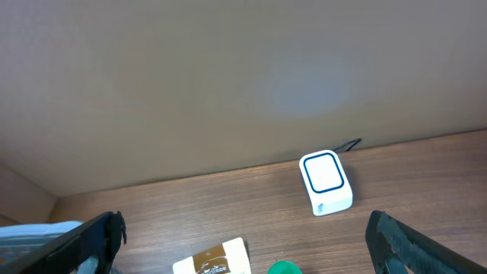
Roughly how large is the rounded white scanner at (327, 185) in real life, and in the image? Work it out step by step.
Actual size ≈ 14.0 cm
Opposite edges: (317, 151), (335, 212)
Size in the image = sqrt((335 - 317)^2 + (212 - 151)^2) = 64 px
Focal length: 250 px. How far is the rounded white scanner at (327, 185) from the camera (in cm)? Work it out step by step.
Distance from the camera = focal length * actual size / size in the image = 250 * 14.0 / 64 = 54.7 cm
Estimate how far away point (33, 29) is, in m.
0.42
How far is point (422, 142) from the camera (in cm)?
62.7
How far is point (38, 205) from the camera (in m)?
0.73
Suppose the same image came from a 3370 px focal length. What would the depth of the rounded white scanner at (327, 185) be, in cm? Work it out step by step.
Distance from the camera = focal length * actual size / size in the image = 3370 * 14.0 / 64 = 737.2 cm
